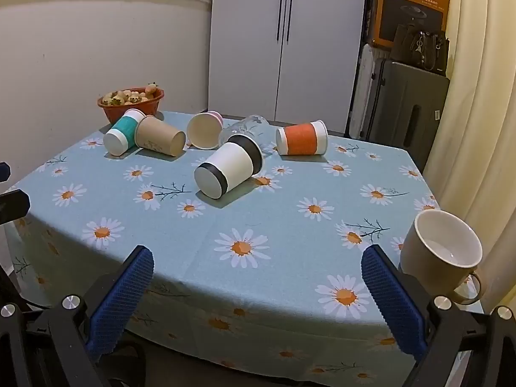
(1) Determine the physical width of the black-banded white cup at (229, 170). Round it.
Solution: 0.06 metres
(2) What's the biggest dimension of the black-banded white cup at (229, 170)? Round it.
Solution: 0.11 metres
